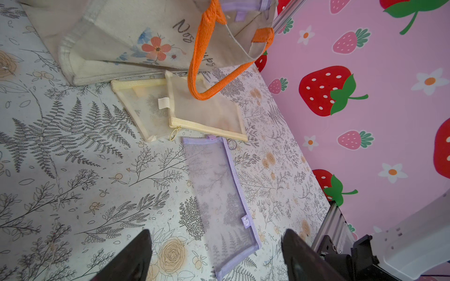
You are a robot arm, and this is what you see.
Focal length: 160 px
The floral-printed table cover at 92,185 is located 192 mm from the end effector's fingertips.
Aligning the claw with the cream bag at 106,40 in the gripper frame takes 149 mm left and 111 mm up.
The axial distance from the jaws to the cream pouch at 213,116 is 317 mm.
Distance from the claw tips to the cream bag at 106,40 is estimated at 260 mm.
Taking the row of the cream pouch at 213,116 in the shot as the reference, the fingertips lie below it.
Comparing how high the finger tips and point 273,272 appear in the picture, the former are higher.
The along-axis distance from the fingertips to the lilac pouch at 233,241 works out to 119 mm.
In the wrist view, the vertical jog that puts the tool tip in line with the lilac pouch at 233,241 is 186 mm down.
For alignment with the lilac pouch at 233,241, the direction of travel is right.
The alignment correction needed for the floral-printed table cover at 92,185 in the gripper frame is 161 mm left and 44 mm down.
